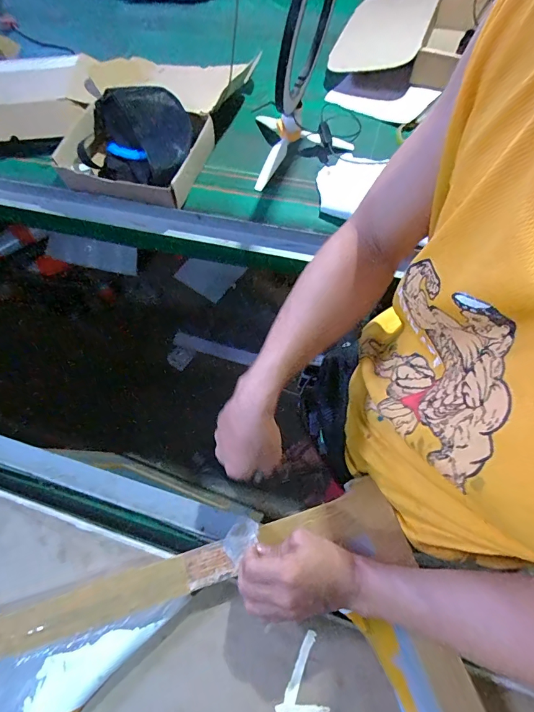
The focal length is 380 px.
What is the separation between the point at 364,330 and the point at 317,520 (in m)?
0.243

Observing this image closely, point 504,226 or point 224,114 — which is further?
point 224,114

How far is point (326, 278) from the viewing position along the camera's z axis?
16.45 inches

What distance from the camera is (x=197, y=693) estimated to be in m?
0.421

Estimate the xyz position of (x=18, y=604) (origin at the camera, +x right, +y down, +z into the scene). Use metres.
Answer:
(-0.295, 0.292, 0.431)

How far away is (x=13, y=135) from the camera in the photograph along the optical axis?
2.510ft

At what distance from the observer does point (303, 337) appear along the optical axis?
0.409 m

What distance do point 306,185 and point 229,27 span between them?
0.869 m

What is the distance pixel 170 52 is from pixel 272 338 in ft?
4.064

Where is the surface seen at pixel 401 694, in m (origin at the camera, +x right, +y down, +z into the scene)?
(0.132, 0.341, 0.400)

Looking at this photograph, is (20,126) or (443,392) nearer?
(443,392)

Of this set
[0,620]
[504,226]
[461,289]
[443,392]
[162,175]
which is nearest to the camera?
[504,226]

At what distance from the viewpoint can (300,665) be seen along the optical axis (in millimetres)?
421

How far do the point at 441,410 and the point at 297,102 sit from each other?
652mm

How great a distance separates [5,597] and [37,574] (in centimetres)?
3.9

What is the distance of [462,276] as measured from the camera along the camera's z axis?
0.254 metres

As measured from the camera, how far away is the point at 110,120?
749 millimetres

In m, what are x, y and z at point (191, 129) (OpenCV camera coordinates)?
(-0.153, -0.444, 0.732)

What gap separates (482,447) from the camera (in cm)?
23.9

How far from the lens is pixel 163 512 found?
0.515m

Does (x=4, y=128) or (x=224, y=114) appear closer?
(x=4, y=128)

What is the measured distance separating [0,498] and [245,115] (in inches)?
34.94

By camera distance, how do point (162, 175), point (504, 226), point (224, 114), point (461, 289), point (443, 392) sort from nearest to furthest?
point (504, 226) < point (461, 289) < point (443, 392) < point (162, 175) < point (224, 114)
